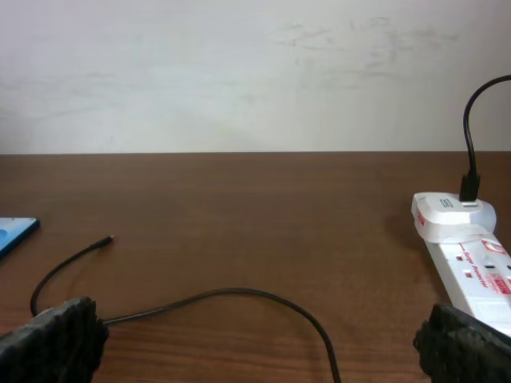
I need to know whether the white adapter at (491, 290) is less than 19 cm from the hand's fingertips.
No.

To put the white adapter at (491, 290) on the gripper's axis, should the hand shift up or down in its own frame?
Down.

